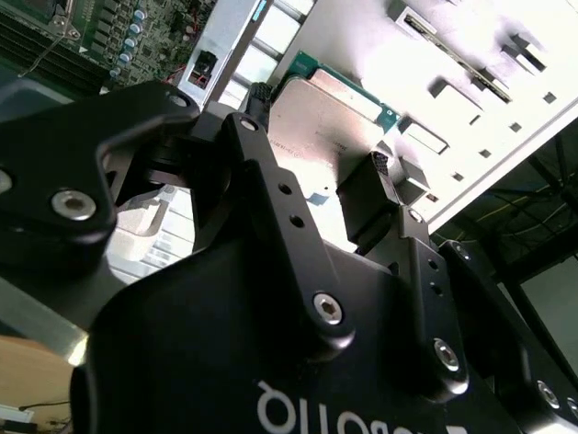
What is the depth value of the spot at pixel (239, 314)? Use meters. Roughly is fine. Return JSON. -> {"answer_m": 0.07}
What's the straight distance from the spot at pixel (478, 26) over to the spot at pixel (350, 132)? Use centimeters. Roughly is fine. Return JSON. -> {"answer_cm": 27}
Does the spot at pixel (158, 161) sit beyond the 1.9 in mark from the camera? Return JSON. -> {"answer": true}
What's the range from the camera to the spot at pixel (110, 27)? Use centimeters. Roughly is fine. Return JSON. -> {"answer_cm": 31}
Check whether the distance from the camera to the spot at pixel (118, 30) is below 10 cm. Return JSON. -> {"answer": false}
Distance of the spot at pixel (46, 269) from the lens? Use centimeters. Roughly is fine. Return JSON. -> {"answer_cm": 6}
